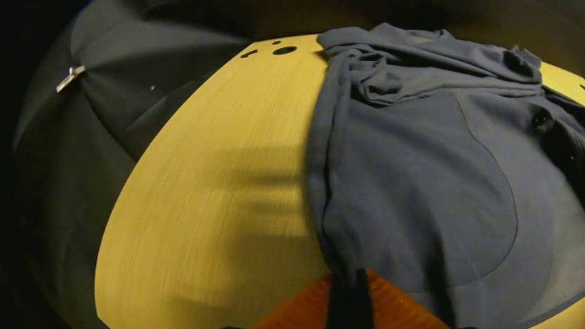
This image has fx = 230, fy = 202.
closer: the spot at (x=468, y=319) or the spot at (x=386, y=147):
The spot at (x=468, y=319).
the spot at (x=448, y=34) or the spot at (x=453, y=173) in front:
The spot at (x=453, y=173).
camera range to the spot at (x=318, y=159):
190 millimetres.
